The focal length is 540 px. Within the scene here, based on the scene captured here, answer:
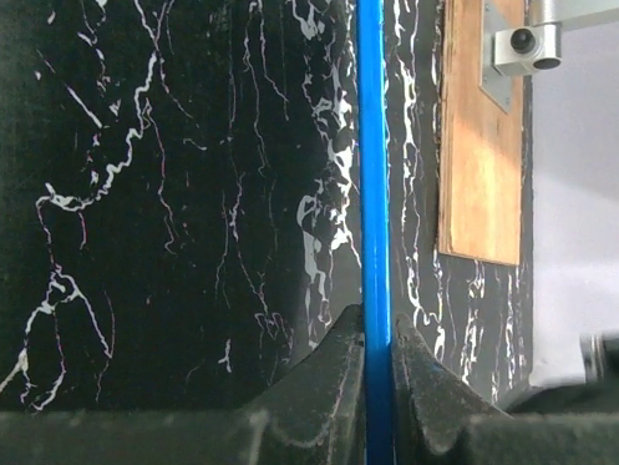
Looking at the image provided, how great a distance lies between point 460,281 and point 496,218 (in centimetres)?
10.1

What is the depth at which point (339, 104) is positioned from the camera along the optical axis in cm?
35.2

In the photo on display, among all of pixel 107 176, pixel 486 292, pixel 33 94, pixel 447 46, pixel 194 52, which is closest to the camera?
pixel 33 94

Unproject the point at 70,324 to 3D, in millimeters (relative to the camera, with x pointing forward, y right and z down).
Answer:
(209, -87, 34)

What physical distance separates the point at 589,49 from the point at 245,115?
66.3cm

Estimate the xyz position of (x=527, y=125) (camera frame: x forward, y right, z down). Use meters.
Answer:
(0.729, 0.307, -0.151)

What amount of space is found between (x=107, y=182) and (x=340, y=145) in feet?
0.549

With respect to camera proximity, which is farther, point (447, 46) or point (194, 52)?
point (447, 46)

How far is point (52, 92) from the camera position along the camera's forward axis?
20.7cm

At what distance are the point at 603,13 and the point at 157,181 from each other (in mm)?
471

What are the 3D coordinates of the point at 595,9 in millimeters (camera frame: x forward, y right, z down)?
(495, 277, -217)

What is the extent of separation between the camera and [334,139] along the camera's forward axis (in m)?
0.348

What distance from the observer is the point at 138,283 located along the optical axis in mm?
232

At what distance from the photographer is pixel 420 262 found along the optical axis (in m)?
0.446

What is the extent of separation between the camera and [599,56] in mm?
730

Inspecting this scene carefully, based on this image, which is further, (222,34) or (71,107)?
(222,34)

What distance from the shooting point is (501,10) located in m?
0.589

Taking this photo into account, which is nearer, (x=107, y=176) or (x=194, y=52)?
(x=107, y=176)

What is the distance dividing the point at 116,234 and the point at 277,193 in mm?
99

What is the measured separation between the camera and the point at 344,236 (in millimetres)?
355

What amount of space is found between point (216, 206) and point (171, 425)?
23.7 centimetres

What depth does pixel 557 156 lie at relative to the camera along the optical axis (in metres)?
0.768

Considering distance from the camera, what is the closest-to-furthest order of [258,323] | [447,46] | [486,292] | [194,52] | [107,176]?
[107,176], [194,52], [258,323], [447,46], [486,292]
